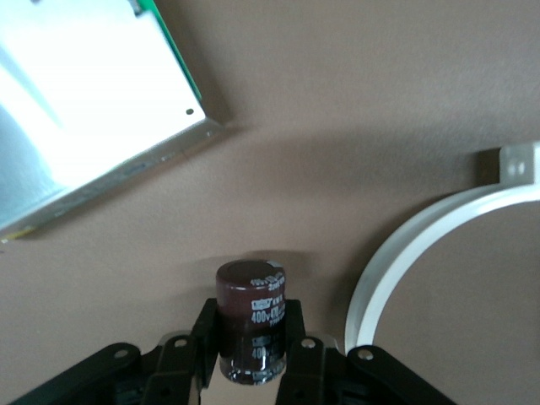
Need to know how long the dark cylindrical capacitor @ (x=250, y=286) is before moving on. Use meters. 0.051
